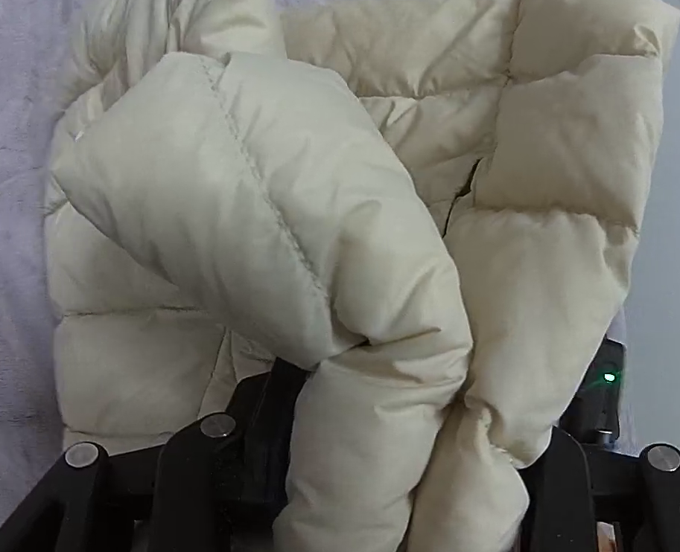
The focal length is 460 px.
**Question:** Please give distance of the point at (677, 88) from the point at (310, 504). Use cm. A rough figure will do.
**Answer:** The distance is about 134 cm.

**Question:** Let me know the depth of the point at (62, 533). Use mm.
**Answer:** Somewhere near 52 mm.

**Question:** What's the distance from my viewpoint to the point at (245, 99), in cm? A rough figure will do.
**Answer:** The camera is 7 cm from the point at (245, 99).

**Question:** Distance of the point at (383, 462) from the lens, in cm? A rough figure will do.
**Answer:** 7 cm, roughly.

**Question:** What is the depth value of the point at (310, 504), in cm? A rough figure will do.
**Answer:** Estimated at 7 cm.

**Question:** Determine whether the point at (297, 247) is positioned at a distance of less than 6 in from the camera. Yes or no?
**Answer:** Yes

